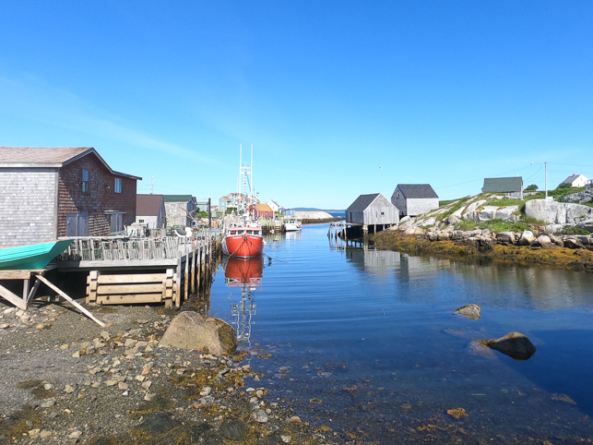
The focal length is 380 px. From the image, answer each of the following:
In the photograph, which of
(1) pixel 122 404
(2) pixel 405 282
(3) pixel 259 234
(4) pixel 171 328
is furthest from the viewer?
(3) pixel 259 234

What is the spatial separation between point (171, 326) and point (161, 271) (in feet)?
28.7

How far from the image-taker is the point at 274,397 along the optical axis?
9.03 m

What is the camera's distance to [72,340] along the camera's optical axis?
12.1 meters

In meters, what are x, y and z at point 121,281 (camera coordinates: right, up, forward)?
(-7.64, -2.59, 17.38)

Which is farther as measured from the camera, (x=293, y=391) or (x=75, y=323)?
(x=75, y=323)

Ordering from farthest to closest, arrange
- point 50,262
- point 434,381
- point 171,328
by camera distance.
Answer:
point 50,262, point 171,328, point 434,381

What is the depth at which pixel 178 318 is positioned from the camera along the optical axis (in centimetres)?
1229

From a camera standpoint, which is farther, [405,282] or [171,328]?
[405,282]

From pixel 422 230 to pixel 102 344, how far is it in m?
51.0

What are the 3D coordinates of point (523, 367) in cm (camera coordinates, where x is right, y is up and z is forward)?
(677, -433, 1079)

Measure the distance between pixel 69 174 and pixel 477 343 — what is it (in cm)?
1989

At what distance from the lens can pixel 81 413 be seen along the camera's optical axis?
763 cm

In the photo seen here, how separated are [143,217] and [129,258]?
31.7m

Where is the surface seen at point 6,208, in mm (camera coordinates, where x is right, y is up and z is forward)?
(-12949, 633, 18180)

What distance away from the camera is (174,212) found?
6527 centimetres

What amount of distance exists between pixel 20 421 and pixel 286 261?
33102 millimetres

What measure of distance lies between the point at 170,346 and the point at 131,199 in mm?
20917

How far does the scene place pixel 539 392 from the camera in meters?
9.23

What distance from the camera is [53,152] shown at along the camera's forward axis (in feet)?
67.5

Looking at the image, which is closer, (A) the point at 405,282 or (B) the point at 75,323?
(B) the point at 75,323

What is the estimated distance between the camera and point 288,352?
12524 millimetres

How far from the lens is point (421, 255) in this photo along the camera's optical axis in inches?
1684
